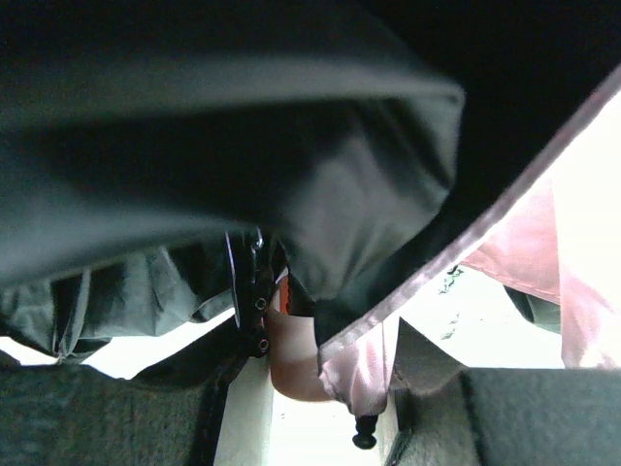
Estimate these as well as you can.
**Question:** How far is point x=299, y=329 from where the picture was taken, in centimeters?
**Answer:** 9.9 cm.

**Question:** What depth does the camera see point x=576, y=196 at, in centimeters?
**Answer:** 15.9 cm.

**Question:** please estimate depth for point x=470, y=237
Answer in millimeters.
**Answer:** 67 mm.

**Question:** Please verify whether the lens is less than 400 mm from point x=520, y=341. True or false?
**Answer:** True.

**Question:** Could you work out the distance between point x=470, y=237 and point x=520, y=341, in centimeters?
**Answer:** 12.5 cm.

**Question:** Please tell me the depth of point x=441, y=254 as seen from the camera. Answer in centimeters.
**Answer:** 7.0 cm.

